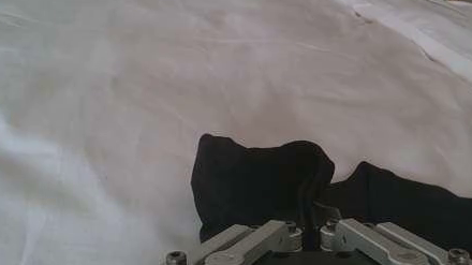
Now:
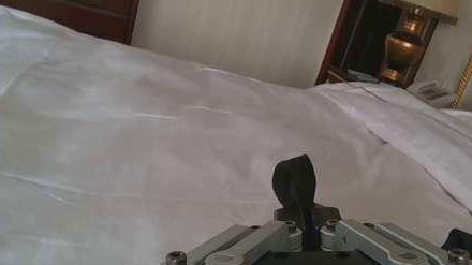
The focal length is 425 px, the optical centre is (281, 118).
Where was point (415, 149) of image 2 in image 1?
[402, 22]
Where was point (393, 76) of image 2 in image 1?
out of view
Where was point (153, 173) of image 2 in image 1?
[116, 14]
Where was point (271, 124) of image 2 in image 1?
out of view
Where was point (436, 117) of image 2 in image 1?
out of view
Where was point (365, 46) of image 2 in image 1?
out of view
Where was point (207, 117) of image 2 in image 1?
out of view
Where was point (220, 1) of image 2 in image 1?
out of view
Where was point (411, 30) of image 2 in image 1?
out of view
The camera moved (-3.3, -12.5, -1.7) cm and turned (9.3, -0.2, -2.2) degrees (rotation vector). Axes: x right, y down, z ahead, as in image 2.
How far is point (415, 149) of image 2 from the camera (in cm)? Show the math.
In image 1: (402, 22)
Lens distortion: small
Corrected for the turn = (402, 22) rotated by (-9.3, 0.2, 2.2) degrees = (403, 97)
Disparity in y = 97 − 149 = -52 px
Pixels from centre = 97 − 118 = -21 px
Depth = (focal length × move down − pixels from centre × move ahead) / disparity = (425 × (-12.5) − (-21) × (-1.7)) / (-52) = (-5312.5 − 35.7) / (-52) = -5348.2 / (-52) = 102.8 cm
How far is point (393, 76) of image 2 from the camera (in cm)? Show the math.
In image 1: out of view, so can't triangulate
Estimated depth ≈ 232.8 cm
